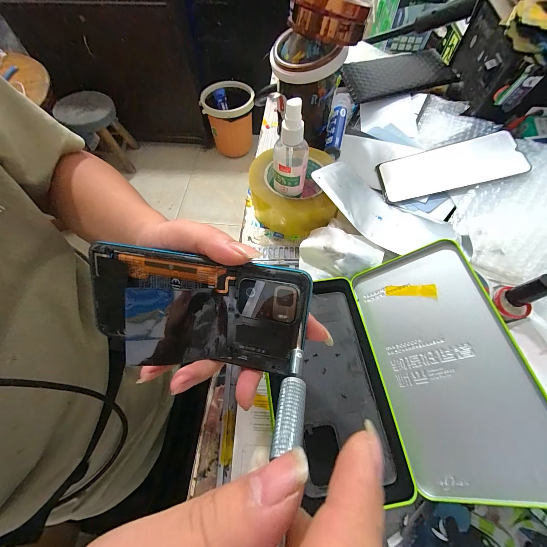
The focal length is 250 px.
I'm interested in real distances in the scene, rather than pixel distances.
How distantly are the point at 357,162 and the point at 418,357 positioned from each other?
269 millimetres

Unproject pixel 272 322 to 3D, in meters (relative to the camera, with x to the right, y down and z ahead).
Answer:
(-0.001, 0.032, 0.163)

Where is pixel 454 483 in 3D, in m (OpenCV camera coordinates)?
(0.134, 0.156, 0.187)

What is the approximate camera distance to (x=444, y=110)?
38.9 centimetres

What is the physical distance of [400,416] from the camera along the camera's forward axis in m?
0.219

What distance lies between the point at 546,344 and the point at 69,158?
0.523 metres

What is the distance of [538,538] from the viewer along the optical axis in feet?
0.608

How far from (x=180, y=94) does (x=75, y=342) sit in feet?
4.787

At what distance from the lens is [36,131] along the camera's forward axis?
24.9cm

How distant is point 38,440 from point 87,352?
0.086 m

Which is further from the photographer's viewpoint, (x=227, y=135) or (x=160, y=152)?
(x=160, y=152)

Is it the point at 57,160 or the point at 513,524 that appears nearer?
the point at 513,524

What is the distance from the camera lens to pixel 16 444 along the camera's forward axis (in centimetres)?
23.3

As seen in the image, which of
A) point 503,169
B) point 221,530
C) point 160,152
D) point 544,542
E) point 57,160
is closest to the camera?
point 221,530

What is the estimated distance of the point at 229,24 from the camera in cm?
107.5

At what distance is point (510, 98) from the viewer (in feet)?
1.087

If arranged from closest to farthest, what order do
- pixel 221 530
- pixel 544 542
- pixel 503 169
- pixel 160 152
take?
pixel 221 530 < pixel 544 542 < pixel 503 169 < pixel 160 152

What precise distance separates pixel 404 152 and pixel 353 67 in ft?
0.653

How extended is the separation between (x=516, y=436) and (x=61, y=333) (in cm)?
41.7

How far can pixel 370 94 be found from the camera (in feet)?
1.316

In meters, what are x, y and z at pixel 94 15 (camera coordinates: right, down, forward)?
(-0.770, -1.112, 1.085)

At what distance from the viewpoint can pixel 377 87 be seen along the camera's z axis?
1.331ft
